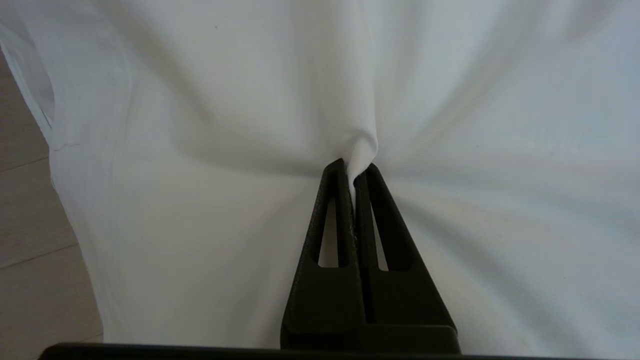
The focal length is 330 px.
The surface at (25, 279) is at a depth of 65.5 cm.
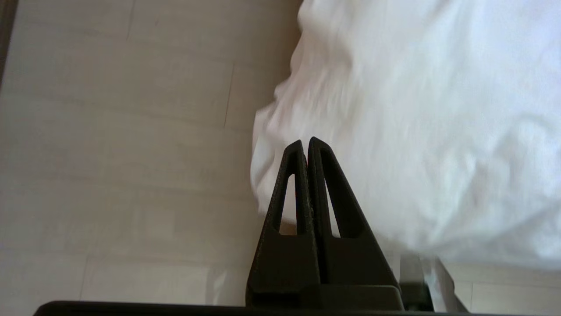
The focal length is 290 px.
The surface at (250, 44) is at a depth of 84.9 cm.
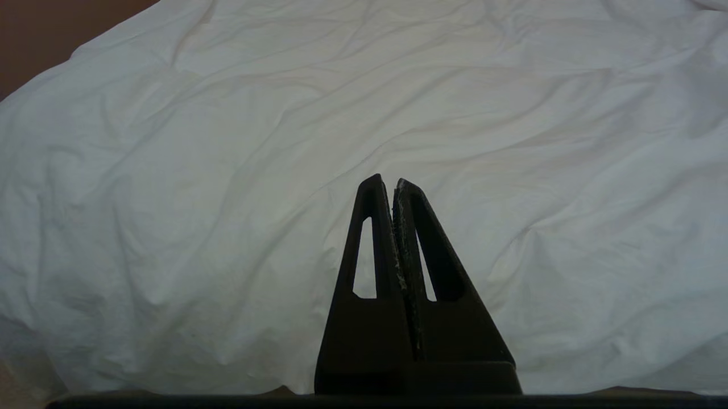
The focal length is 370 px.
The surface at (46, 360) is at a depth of 47.1 cm.
